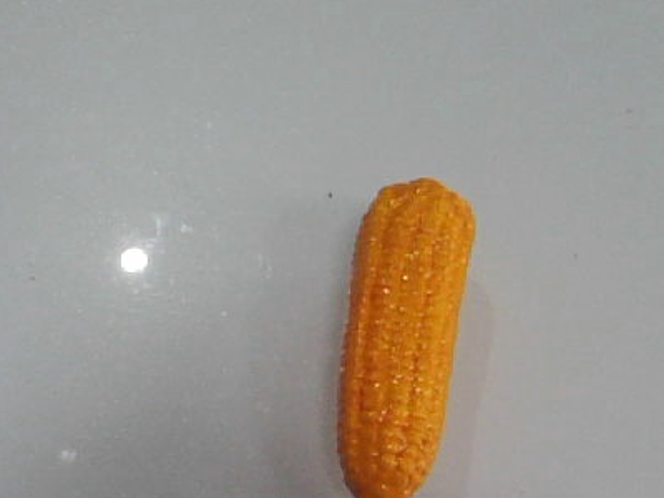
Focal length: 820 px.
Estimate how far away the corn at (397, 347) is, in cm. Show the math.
Real size ≈ 4.0 cm
Edges: (345, 339), (451, 356)
Size in pixels = √((451 - 345)² + (356 - 339)²) = 107 px
Distance = focal length × real size / size in pixels = 820 × 4.0 / 107 = 30.7 cm
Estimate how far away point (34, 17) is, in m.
0.434
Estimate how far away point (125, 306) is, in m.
0.359
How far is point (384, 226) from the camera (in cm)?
32.1
